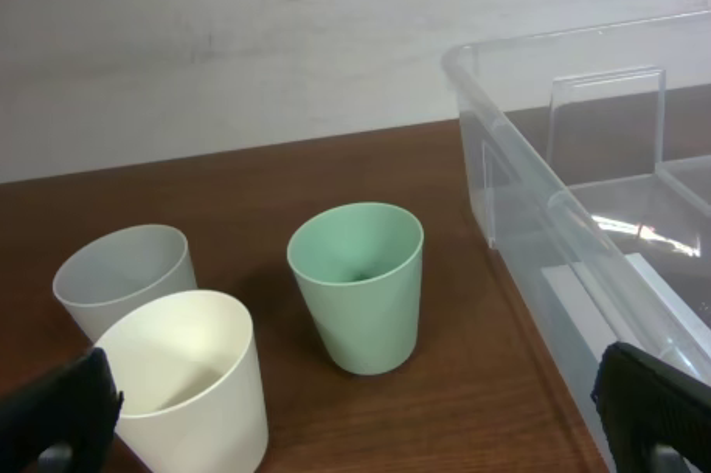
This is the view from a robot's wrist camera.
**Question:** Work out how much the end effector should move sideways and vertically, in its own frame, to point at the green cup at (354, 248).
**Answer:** Go 0.4 cm left and 10.3 cm down.

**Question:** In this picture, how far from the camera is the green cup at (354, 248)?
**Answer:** It's 32.6 cm away.

